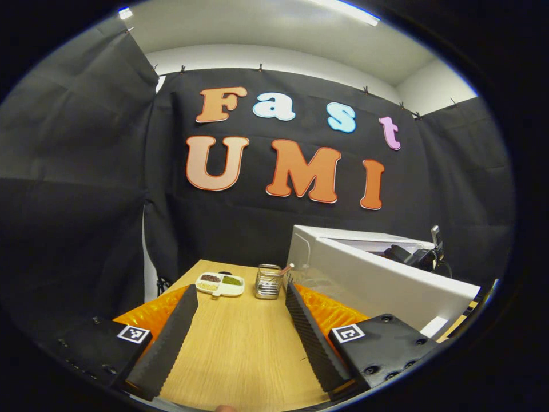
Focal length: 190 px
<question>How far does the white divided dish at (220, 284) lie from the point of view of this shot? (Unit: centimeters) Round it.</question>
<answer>Approx. 53 cm</answer>
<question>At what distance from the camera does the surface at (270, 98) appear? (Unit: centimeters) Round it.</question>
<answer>Approx. 91 cm</answer>
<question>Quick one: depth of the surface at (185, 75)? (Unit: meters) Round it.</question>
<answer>Approx. 0.84 m</answer>
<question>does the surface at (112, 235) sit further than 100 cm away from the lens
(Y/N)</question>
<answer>N</answer>
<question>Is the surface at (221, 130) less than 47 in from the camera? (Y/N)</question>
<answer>Y</answer>
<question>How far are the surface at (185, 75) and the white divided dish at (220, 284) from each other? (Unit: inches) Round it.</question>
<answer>Approx. 56 in</answer>
